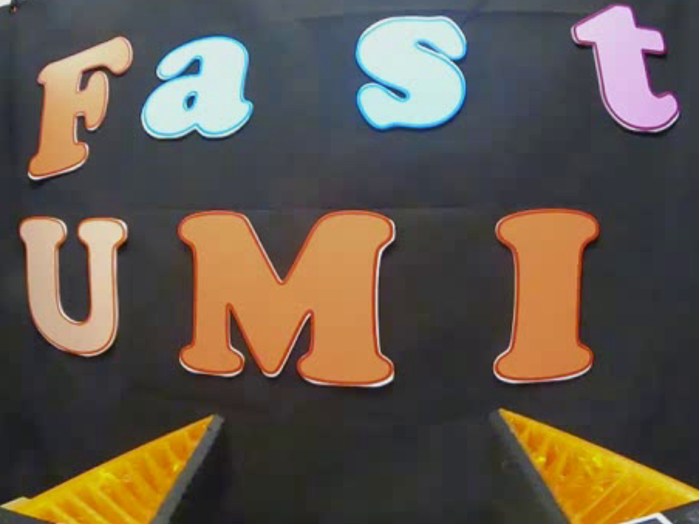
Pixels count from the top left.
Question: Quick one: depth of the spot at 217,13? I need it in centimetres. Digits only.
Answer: 84.7

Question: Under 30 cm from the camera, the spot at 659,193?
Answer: No.

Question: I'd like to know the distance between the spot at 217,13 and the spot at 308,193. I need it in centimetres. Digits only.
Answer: 47.5

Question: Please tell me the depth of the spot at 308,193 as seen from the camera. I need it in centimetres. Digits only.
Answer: 77.6

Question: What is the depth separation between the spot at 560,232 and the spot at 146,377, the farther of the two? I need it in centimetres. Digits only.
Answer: 13.1

